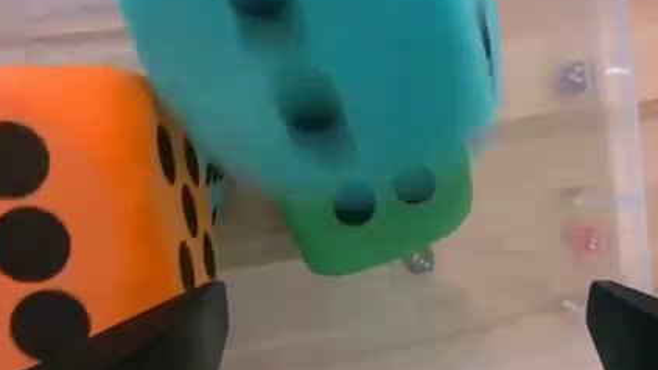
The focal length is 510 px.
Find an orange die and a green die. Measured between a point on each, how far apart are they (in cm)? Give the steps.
Orange die: at (3, 238), depth ≈ 10.9 cm
Green die: at (369, 215), depth ≈ 20.3 cm
Gap across the image ≈ 8.0 cm
Depth gap = 20.3 - 10.9 = 9.4 cm
Total distance = sqrt(gap across the image^2 + depth gap^2) = sqrt(8.0^2 + 9.4^2) = 12.3 cm
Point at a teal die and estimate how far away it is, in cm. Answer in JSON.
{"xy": [315, 53], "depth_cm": 10.2}
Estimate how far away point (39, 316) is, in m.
0.111
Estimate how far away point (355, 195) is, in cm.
20.0
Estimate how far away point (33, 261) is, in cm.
11.0
